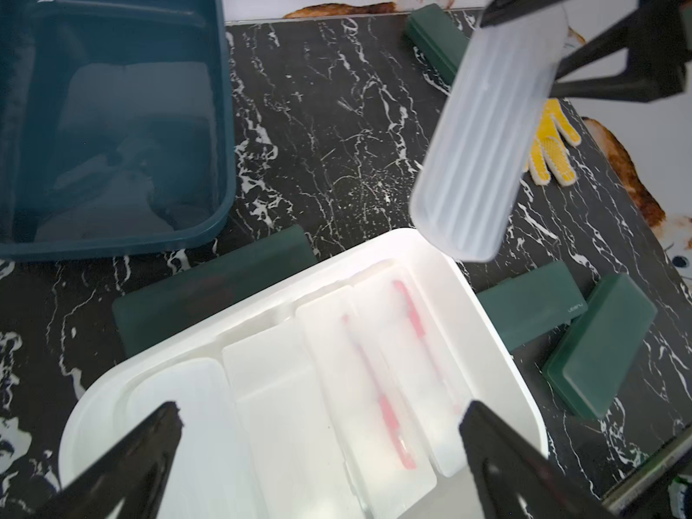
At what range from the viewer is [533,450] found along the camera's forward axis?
80 mm

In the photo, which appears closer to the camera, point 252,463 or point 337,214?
point 252,463

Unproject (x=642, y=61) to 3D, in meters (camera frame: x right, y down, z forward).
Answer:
(0.168, -0.106, 0.176)

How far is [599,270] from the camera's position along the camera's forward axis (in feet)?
1.525

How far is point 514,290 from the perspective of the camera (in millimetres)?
380

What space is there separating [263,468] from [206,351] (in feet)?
0.356

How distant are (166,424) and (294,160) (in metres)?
0.333

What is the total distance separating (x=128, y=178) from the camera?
0.304 m

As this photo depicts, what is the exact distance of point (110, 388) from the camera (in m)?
0.198

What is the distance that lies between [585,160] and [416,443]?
0.530 meters

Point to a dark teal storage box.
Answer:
[224,134]

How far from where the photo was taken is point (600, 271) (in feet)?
1.528

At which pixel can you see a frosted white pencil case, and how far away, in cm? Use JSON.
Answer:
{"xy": [484, 134], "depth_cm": 19.5}

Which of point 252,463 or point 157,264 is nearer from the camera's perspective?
point 252,463

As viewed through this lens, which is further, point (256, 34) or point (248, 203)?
point (256, 34)

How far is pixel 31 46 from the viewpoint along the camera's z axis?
30.8 cm

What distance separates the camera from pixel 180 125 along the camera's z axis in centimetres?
33.9

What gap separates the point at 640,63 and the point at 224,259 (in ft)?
1.082

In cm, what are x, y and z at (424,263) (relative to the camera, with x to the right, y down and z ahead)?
(8.4, 0.4, 32.7)

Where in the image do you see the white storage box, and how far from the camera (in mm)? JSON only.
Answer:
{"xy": [107, 395], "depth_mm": 198}
